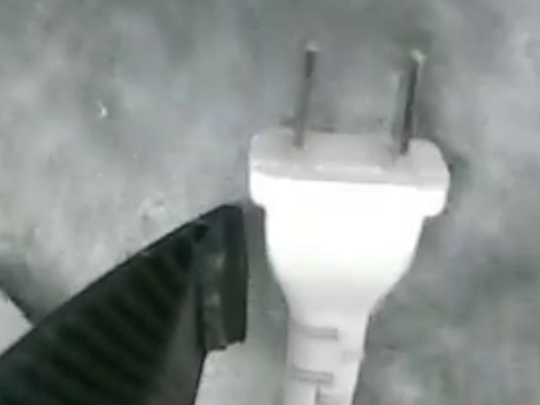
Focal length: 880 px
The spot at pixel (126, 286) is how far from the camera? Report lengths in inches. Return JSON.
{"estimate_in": 4.4}
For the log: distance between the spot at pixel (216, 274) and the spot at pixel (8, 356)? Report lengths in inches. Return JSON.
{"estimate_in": 1.1}
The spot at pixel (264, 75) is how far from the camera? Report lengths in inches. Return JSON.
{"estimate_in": 4.4}
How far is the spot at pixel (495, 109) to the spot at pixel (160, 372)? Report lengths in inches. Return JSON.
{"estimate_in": 2.1}
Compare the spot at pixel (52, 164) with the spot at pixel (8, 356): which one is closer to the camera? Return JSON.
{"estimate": "spot at pixel (8, 356)"}
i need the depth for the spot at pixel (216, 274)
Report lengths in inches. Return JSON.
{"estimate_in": 4.6}
